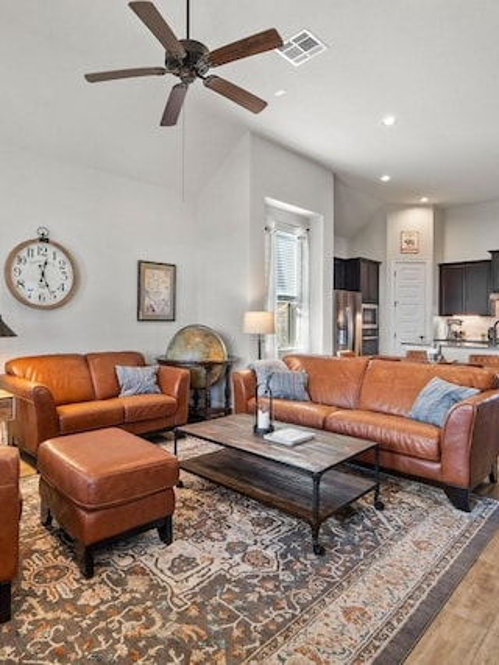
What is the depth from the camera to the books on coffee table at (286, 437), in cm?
297.7
